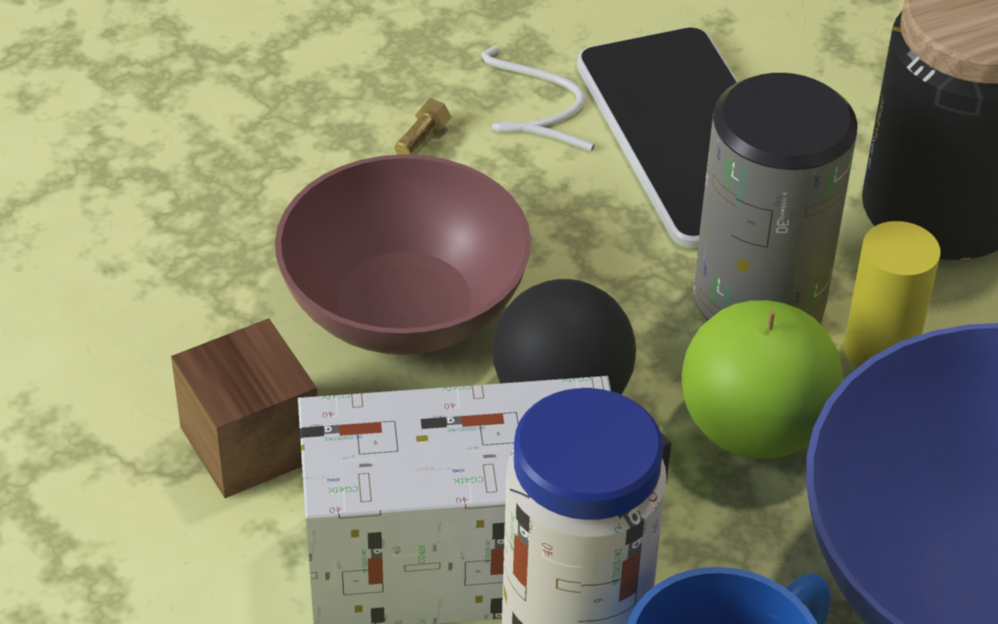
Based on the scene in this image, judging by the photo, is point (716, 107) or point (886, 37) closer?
point (716, 107)

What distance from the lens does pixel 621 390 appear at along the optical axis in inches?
40.03

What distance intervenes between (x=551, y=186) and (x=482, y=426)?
0.252 m

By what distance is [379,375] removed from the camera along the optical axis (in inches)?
41.68

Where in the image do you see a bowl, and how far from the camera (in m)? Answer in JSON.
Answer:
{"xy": [403, 252], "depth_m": 1.110}

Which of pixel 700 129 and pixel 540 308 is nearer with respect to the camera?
pixel 540 308

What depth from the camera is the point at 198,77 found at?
3.966 feet

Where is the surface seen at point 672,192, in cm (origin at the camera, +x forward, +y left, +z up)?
(113.9, -8.9, 6.2)

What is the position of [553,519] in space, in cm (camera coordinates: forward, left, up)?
(82.6, -2.1, -7.7)

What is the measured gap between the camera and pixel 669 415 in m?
1.044

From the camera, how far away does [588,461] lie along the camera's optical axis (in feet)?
2.701

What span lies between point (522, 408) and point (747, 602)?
5.39 inches

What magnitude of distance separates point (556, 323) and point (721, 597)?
18.2 cm

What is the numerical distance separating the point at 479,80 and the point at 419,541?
37.1 centimetres

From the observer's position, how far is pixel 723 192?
102.0 centimetres

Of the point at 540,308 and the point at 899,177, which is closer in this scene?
the point at 540,308

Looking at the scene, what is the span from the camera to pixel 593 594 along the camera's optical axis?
2.788 ft

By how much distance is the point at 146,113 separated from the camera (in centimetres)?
118.8
